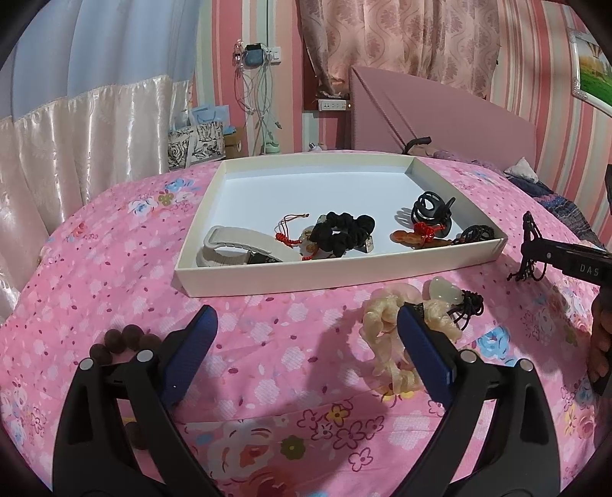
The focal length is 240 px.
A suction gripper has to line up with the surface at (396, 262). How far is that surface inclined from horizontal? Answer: 89 degrees
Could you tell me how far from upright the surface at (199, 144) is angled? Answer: 19 degrees
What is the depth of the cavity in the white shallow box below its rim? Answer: 3 cm
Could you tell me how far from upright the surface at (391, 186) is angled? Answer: 89 degrees
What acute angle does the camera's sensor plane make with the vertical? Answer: 40 degrees
